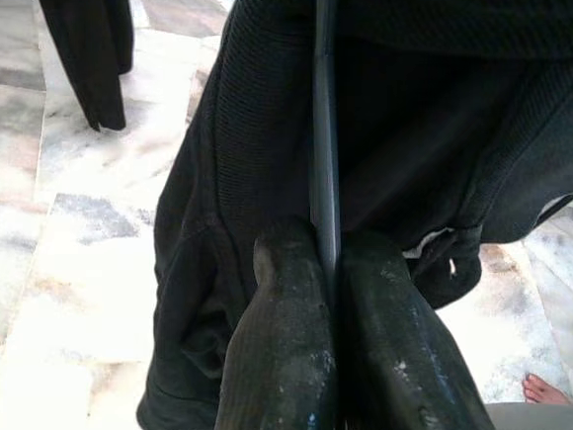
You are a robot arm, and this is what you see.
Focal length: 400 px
From where this photo was taken, how far away is the point at (65,387)? Reply in plain English.
It's 698 millimetres away.

is the point at (258,5) closer than 210 millimetres to the camera
True or false?
true

What is the distance between the camera and the point at (9,204)? Reply in plain English.
I'd estimate 848 millimetres.

What's the depth to the point at (560,366)? Reply in plain English.
About 912 millimetres.

Checking: how far is the point at (290,255) from my camera right now? Reply in plain English.
Looks like 73 millimetres.

